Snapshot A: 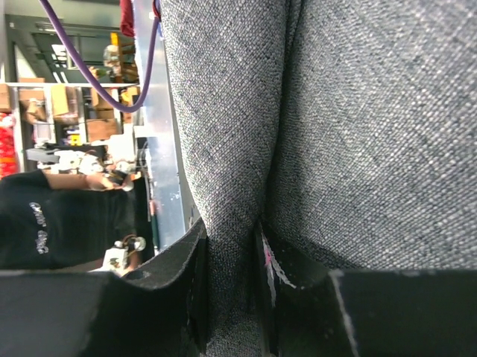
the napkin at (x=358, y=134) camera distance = 8.4 centimeters
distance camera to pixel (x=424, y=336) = 3.0 centimeters
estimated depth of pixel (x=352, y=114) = 8.5 centimeters
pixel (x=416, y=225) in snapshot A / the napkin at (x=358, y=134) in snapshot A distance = 3.0 centimeters
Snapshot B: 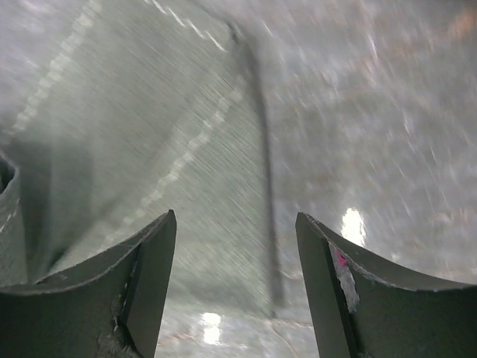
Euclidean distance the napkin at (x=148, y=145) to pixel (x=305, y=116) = 14.2 centimeters
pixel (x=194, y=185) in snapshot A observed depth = 11.1 centimeters
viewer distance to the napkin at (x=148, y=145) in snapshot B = 27.7 centimeters
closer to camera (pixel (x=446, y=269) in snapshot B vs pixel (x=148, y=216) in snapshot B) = pixel (x=446, y=269) in snapshot B
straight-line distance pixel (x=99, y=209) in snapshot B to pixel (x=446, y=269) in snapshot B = 29.5 centimeters
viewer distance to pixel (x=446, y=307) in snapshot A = 3.1 centimeters
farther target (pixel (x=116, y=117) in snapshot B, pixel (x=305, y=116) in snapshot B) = pixel (x=116, y=117) in snapshot B
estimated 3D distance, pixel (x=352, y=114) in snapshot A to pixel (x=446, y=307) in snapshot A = 6.4 centimeters
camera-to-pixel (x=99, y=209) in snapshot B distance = 28.8 centimeters
